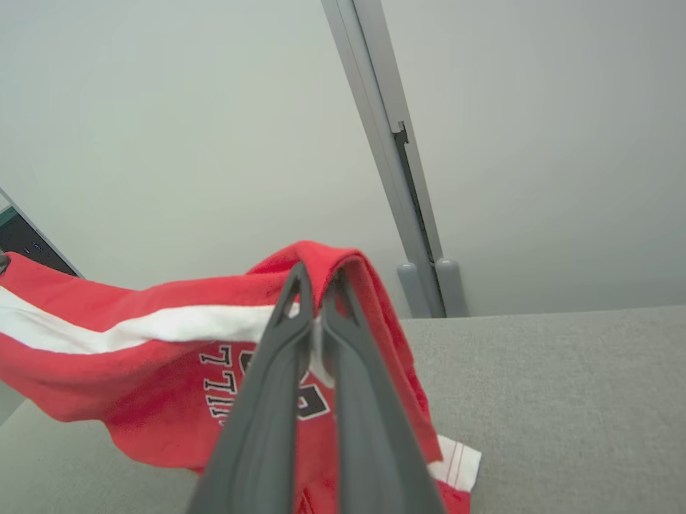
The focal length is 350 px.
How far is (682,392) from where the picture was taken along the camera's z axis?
10.04 inches

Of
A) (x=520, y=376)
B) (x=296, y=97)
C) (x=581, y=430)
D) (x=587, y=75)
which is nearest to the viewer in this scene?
(x=581, y=430)

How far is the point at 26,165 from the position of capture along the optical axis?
2.569 ft

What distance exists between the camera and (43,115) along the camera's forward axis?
67.2 centimetres

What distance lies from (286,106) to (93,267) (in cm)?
84.0

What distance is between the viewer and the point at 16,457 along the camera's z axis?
430 millimetres

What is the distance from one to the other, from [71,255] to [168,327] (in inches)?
43.01

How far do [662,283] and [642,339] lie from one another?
1.177 feet

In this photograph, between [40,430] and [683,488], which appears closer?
[683,488]

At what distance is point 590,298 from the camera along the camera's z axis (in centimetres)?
61.5

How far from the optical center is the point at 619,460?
0.234m

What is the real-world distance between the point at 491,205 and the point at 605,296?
0.857 feet

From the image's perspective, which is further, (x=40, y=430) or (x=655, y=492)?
(x=40, y=430)

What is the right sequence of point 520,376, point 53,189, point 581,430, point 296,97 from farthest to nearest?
point 53,189
point 296,97
point 520,376
point 581,430

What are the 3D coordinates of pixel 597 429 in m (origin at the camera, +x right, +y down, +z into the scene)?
(0.180, 0.122, 0.253)

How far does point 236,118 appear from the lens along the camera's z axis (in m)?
0.570

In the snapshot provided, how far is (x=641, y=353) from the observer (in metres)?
0.291

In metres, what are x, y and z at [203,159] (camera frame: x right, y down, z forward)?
(-0.262, -0.184, 0.639)

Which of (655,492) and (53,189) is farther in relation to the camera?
(53,189)

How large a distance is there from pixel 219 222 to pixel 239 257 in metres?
0.095

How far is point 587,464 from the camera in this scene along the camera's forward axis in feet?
0.779

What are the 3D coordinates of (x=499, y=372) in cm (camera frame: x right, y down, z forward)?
(13.7, 10.1, 31.6)

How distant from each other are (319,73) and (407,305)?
46.5 cm
